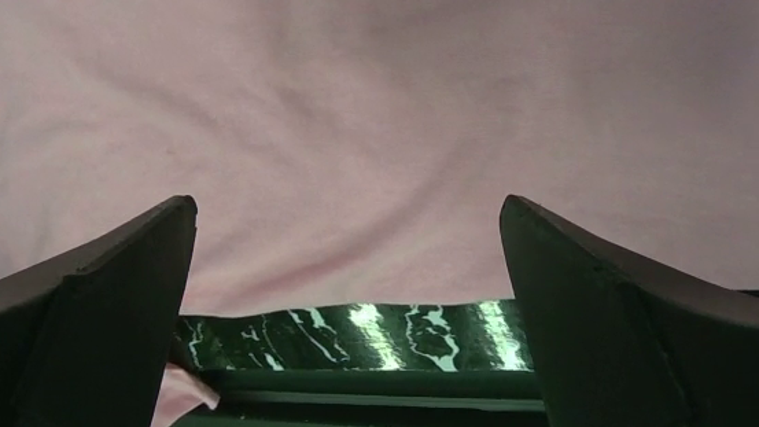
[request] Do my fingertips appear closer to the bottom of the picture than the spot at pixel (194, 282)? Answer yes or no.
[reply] no
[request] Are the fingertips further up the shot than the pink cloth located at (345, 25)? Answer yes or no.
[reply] no
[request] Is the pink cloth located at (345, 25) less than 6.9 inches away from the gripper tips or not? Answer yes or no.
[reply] yes
